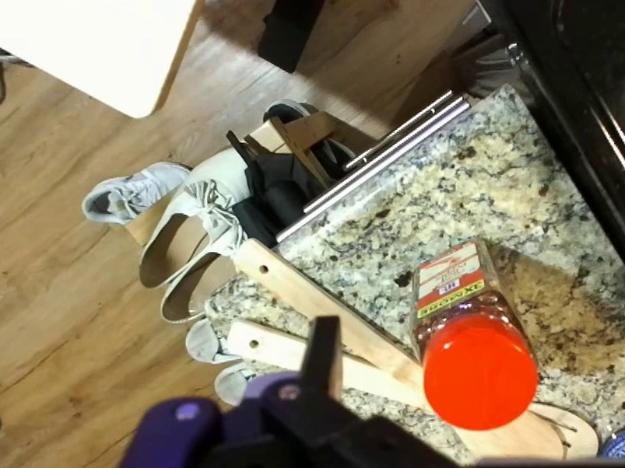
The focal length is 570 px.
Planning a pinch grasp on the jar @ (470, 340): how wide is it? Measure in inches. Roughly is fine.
2in.
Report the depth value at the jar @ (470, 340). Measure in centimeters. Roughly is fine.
27cm.
